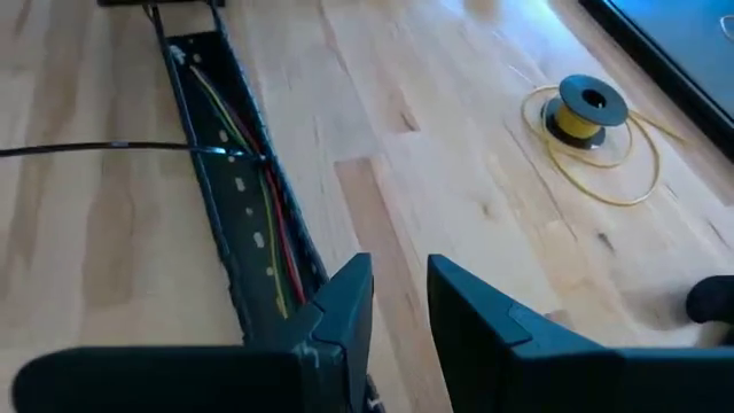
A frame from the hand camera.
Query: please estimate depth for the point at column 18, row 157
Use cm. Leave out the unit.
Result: 26.7
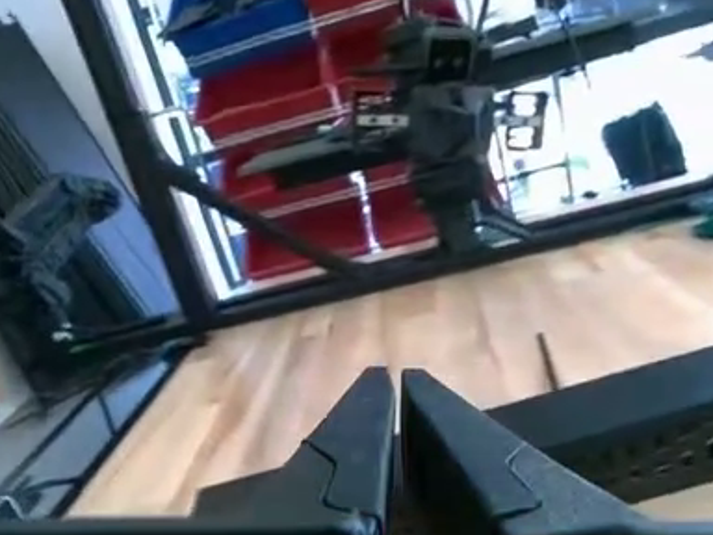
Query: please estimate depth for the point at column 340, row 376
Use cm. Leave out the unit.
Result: 57.0
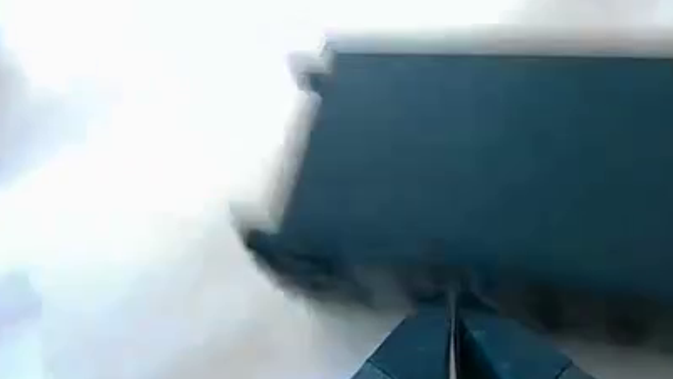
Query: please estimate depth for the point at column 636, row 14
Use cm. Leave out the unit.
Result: 17.1
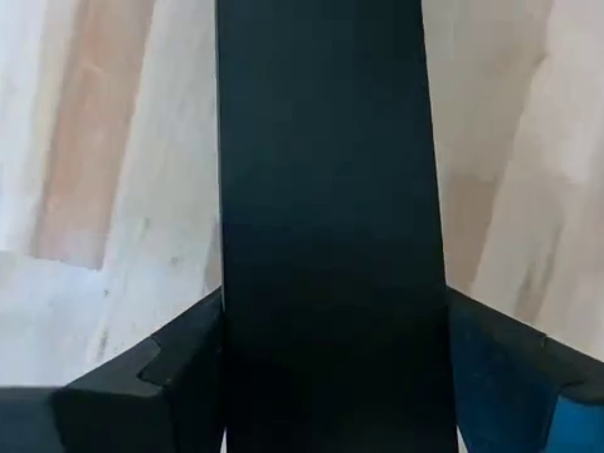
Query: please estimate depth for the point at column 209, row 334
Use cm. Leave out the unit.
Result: 7.3
